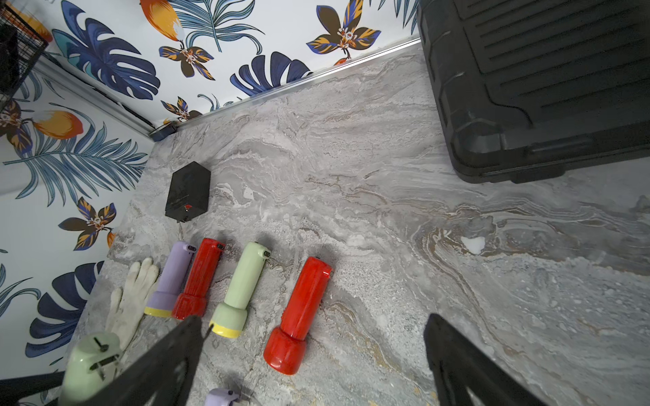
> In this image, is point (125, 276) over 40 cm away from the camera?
yep
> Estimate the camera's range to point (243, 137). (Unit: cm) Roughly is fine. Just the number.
52
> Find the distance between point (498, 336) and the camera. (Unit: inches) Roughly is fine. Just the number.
8
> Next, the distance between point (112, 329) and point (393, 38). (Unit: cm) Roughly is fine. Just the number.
77
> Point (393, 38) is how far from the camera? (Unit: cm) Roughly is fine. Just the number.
43
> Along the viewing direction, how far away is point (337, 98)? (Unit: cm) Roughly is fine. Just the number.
42
